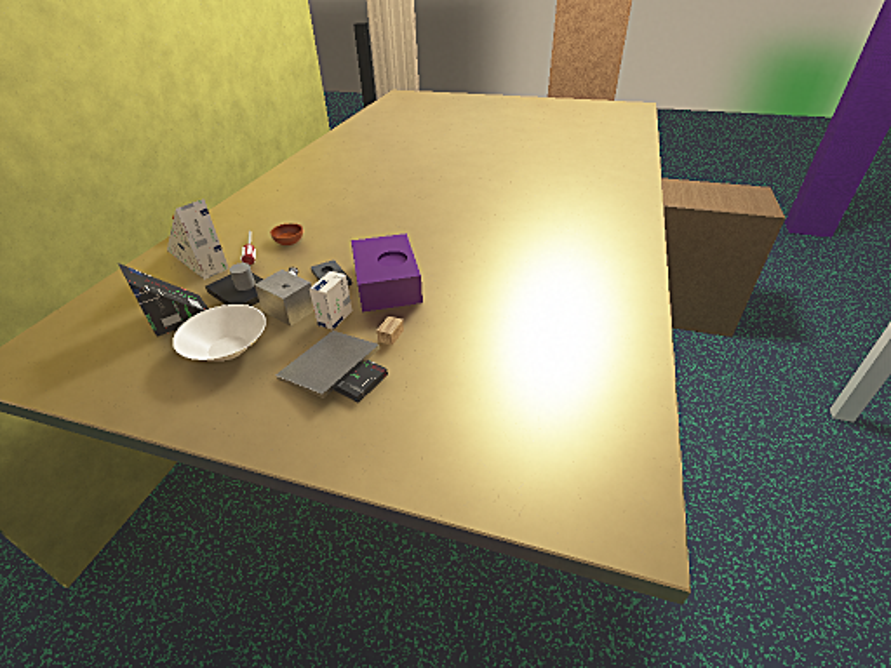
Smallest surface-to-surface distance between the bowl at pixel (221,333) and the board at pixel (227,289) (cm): 3.4 centimetres
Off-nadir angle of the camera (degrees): 51 deg
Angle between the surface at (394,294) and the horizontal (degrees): 90 deg
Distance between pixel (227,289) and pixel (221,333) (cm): 11.1 centimetres
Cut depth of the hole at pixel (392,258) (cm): 0.7 centimetres
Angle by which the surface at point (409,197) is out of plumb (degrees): 90 deg
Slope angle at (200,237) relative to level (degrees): 90 deg
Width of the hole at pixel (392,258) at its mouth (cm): 4.8 centimetres
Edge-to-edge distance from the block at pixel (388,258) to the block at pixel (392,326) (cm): 4.8 centimetres
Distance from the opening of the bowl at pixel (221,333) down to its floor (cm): 3.3 centimetres
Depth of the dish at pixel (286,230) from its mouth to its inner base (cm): 1.6 centimetres
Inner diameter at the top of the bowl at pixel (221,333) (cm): 11.9 centimetres
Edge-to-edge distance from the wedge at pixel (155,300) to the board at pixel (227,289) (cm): 1.3 centimetres
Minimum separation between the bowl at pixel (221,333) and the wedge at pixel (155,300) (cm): 3.8 centimetres
